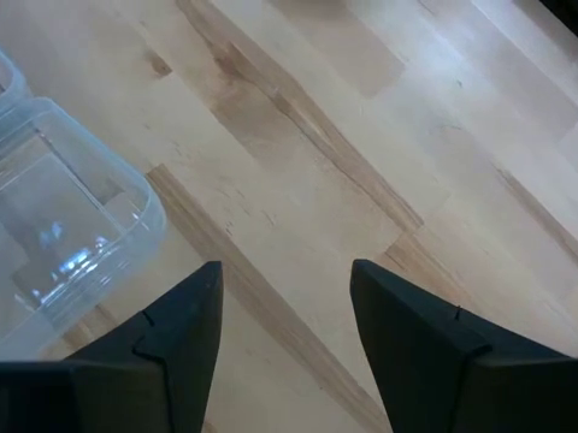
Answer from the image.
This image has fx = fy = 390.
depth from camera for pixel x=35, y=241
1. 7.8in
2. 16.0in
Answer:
1
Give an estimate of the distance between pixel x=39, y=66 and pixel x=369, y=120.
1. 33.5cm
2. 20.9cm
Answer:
2
